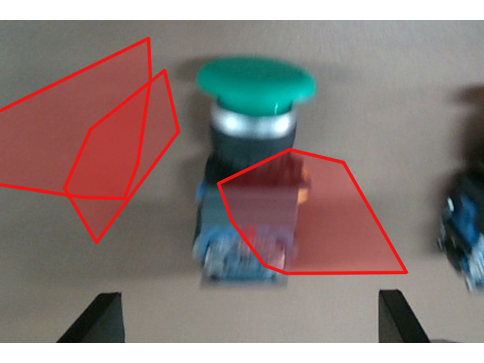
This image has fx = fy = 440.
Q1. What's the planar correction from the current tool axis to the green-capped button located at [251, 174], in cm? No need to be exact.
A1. 0cm to the right, then 5cm up

